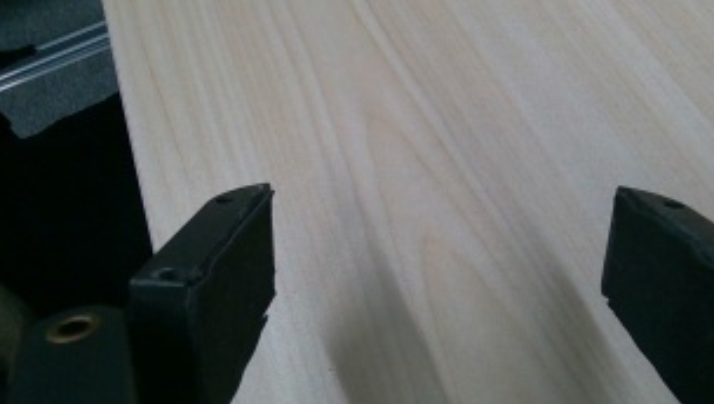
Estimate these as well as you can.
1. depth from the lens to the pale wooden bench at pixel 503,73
14.3 centimetres.
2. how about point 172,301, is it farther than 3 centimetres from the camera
Yes.
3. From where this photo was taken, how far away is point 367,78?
15.1 centimetres.
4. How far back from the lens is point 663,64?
13.3 centimetres.
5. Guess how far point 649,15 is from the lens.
14.0 centimetres.
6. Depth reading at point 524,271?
12.1 centimetres.
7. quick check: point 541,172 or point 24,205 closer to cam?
Point 541,172.
